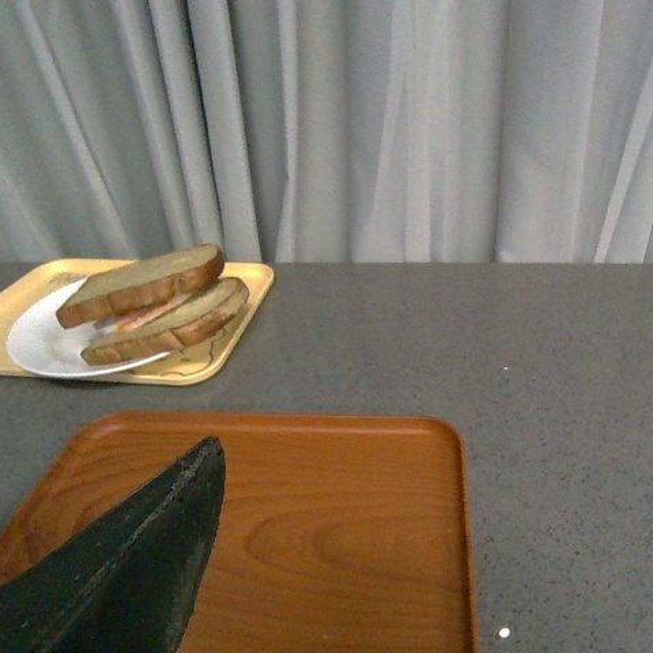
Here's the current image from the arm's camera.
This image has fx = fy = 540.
Is the brown wooden tray at <309, 531> still farther away than 4 inches along the line the tool tip is pointing?
a: No
b: Yes
Answer: b: Yes
Which way, and how far, should the hand shift sideways to be centered on the brown wooden tray at <309, 531>?
a: right 2.8 inches
b: left 2.8 inches
Answer: b: left 2.8 inches
up or down, gripper frame, gripper line to the brown wooden tray at <309, 531>, how far
a: down 8.9 inches
b: up 8.9 inches
Answer: a: down 8.9 inches
